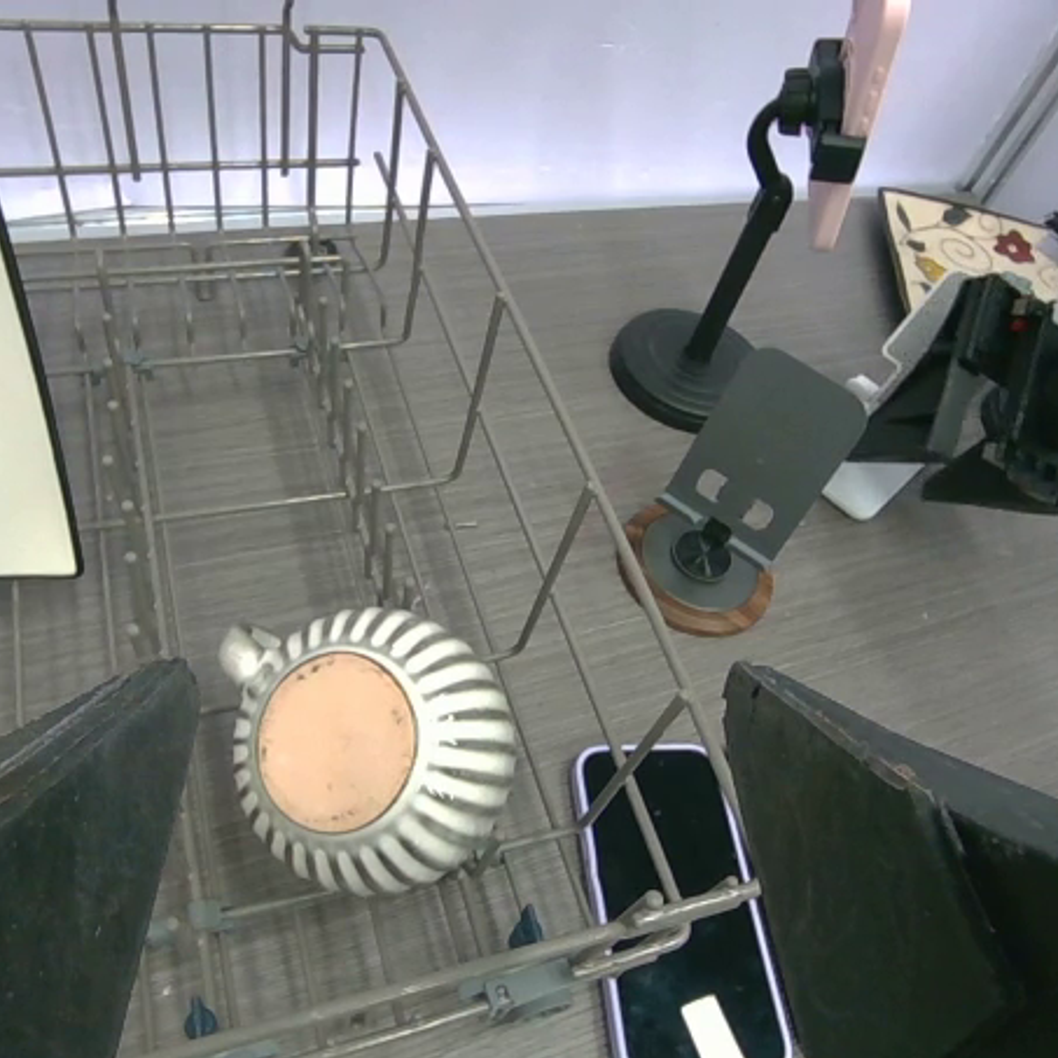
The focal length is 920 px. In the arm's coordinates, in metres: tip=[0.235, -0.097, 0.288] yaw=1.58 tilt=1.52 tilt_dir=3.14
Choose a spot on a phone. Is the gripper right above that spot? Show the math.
Phone: at (697, 1021)
Going straight down, the gripper lands at: (349, 1014)
Gap right in the image ≈ 0.144 m
Gap up in the image ≈ 0.001 m
Image right, in the arm's axes = (cos(yaw), sin(yaw)) = (cos(1.58), sin(1.58)) = (-0.009, 1.000)
Image up, in the arm's axes = (-sin(yaw), cos(yaw)) = (-1.000, -0.009)
Move = gap right × image right + gap up × image up = 0.144 × (-0.009, 1.000) + 0.001 × (-1.000, -0.009) = (-0.002, 0.144) m
Goal = tip + move = (0.235, -0.097) + (-0.002, 0.144) = (0.233, 0.047) m
Length of the move = √((-0.002)² + 0.144²) = 0.144 m
Lined up (within 0.02 m)? 0.144 ≥ 0.02, so no
